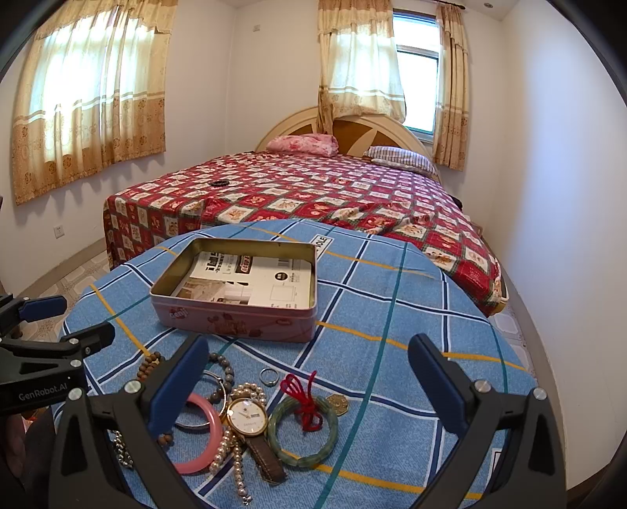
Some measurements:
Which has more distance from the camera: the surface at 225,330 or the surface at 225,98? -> That's the surface at 225,98.
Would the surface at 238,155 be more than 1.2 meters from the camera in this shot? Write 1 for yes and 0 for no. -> 1
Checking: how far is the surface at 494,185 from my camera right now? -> Roughly 1.70 meters from the viewpoint.
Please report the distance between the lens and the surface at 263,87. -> It's about 2.10 meters away.
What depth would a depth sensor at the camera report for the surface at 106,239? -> That's 0.95 meters.
